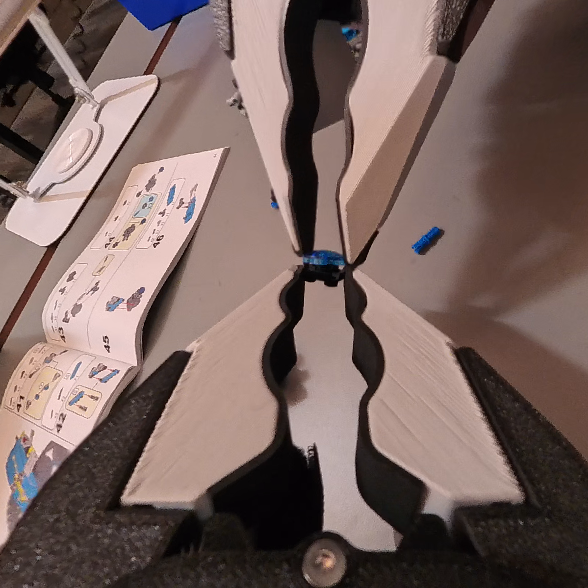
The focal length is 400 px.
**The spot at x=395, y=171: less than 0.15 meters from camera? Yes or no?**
yes

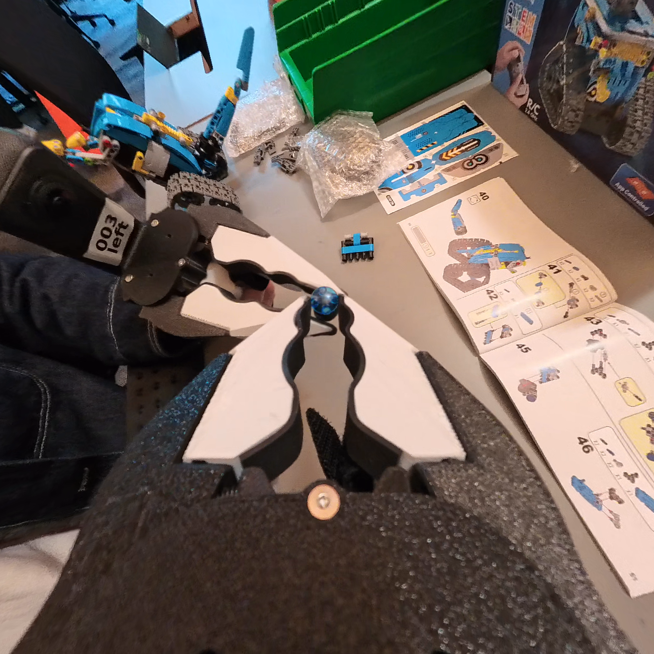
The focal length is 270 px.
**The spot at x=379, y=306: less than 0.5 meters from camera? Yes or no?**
yes

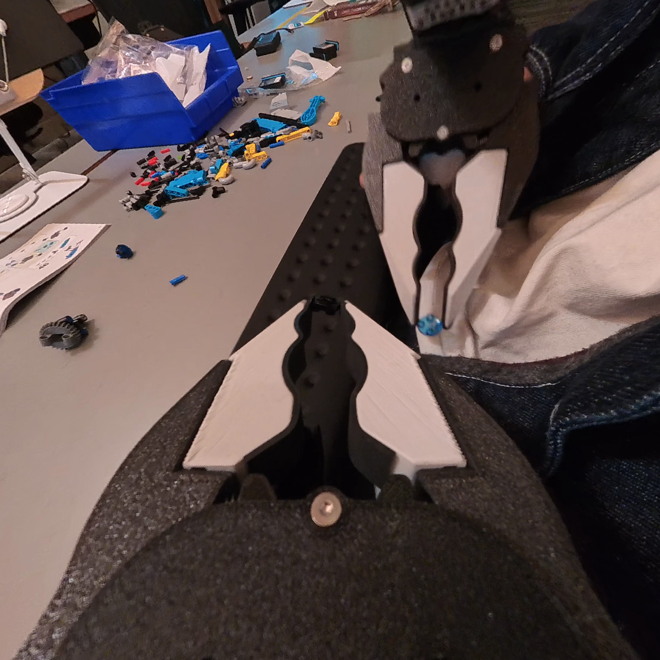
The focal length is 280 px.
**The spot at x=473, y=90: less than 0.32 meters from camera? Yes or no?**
yes

